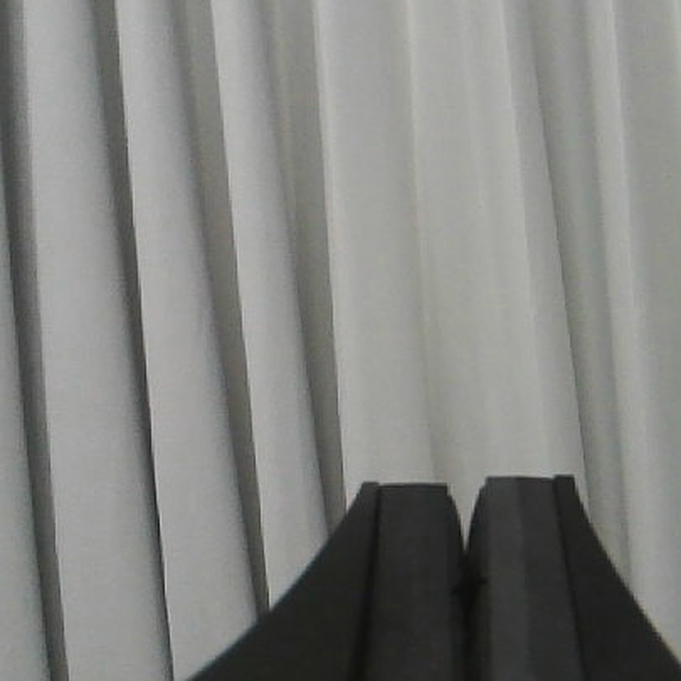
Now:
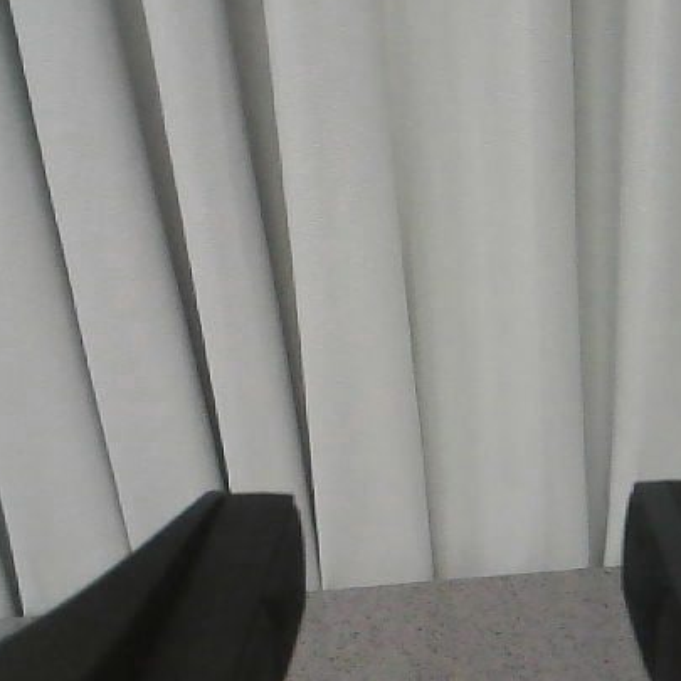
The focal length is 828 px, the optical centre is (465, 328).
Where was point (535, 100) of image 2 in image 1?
[553, 400]
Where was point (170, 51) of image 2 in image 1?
[271, 375]
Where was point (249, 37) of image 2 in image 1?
[330, 361]
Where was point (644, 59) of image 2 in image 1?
[637, 367]
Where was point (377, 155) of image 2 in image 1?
[428, 447]
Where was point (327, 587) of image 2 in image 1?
out of view
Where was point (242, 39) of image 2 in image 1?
[325, 363]
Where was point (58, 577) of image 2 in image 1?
out of view
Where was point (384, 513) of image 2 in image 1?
out of view
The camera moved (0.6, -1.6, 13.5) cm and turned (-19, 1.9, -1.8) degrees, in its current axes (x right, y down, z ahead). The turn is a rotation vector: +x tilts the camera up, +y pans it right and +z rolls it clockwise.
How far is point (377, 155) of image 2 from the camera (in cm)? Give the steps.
In image 1: (428, 447)
Lens distortion: small
With the camera's turn undone = (428, 447) rotated by (19, -1.9, 1.8) degrees = (400, 168)
Parallax in x = 400 − 377 = 23 px
Pixels from centre = 400 − 465 = -65 px
Depth = (focal length × move right − pixels from centre × move ahead) / parallax = (828 × 0.6 − (-65) × 13.5) / 23 = (496.8 − (-877.5)) / 23 = 1374.3 / 23 = 59.8 cm
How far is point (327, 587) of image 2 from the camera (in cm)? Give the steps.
In image 1: out of view, so can't triangulate
Estimated depth ≈ 68.2 cm
